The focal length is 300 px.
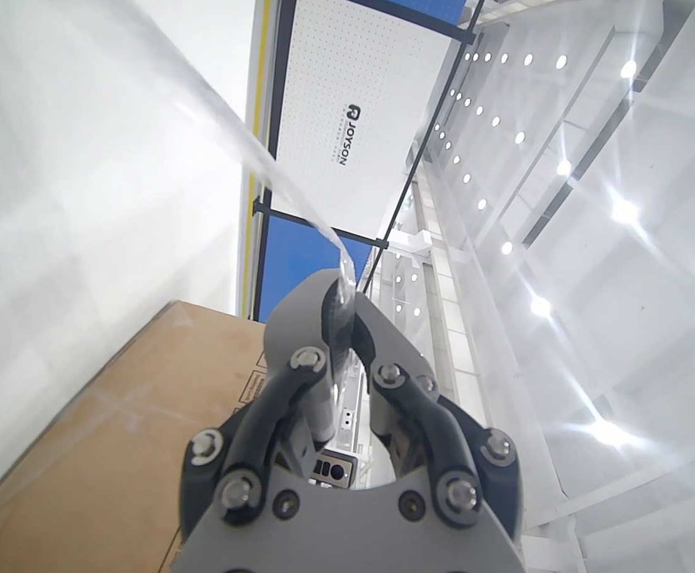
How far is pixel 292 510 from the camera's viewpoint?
0.206 feet

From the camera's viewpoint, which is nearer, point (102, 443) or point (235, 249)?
point (102, 443)

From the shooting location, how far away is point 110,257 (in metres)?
0.20

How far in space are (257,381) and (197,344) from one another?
0.06 metres

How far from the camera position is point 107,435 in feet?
0.62

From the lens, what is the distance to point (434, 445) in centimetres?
6.9

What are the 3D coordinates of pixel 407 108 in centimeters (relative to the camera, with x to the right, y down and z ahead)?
(39.9, -118.1, 198.2)

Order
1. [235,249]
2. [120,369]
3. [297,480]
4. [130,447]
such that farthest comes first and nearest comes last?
[235,249] > [120,369] > [130,447] > [297,480]

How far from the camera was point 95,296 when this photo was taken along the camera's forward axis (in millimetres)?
198

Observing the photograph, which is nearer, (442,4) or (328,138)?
(442,4)

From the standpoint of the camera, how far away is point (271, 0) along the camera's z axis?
5.435 feet

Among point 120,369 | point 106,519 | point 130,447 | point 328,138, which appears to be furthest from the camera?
point 328,138

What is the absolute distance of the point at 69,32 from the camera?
0.13 metres

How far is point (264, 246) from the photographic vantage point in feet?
9.12

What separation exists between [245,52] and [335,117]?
6.569 ft

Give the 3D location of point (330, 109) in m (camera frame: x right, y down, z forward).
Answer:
(-0.114, -1.213, 2.049)

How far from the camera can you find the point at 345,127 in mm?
2098

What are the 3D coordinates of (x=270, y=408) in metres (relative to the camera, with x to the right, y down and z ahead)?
(-0.020, 0.033, 0.078)

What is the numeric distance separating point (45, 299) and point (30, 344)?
0.03 metres

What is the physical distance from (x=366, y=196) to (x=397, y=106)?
0.65 meters

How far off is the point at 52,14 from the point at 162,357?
22.0 centimetres

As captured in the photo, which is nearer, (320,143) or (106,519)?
(106,519)

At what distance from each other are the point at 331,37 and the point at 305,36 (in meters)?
0.17
